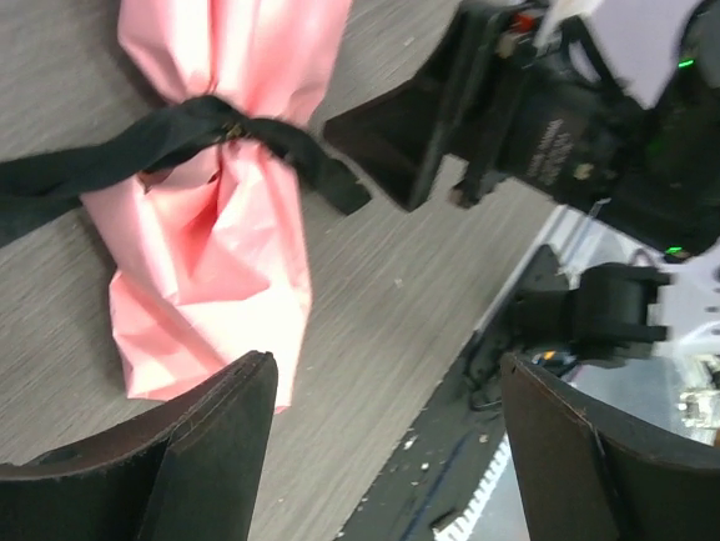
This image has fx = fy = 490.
Still short of the pink paper @ (x=206, y=244) after the jaws advance 200 millimeters straight ahead? Answer yes or no.
No
Looking at this frame, should the TCP go left to align with the pink paper @ (x=206, y=244)? Answer yes or no.
Yes
